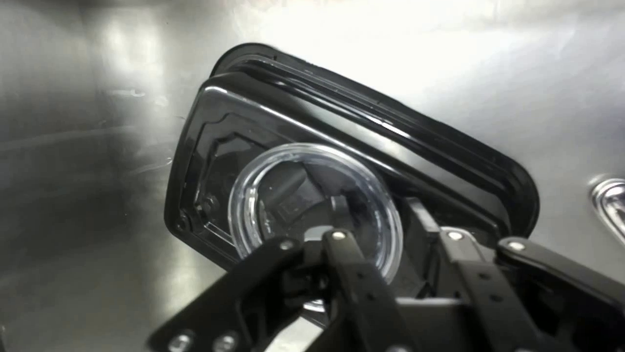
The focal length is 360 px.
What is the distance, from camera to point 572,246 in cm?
19.6

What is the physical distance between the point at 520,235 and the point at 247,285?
166 millimetres

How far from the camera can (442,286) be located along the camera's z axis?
4.87 inches

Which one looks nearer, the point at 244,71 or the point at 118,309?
the point at 244,71

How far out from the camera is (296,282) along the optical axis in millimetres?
117

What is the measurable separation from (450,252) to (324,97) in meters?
0.120

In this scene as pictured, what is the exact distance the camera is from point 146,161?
10.61 inches

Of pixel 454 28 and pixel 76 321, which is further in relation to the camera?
pixel 76 321

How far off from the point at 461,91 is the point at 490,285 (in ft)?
0.433

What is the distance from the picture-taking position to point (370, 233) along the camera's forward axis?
0.594 ft

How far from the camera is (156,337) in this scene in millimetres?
81

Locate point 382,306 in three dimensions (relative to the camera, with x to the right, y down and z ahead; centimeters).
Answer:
(1.6, 3.0, 8.4)

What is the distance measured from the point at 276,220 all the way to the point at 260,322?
101 millimetres

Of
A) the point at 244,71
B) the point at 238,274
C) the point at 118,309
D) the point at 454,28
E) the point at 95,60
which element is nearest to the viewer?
the point at 238,274

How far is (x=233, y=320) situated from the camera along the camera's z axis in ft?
0.286

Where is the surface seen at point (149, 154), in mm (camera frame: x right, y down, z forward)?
(-122, -18, 269)

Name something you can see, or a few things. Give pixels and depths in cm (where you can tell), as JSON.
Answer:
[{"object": "black upturned tray", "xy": [210, 142], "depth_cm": 20.6}, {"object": "clear round lid", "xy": [292, 190]}]

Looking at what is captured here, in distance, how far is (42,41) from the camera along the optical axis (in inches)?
8.38
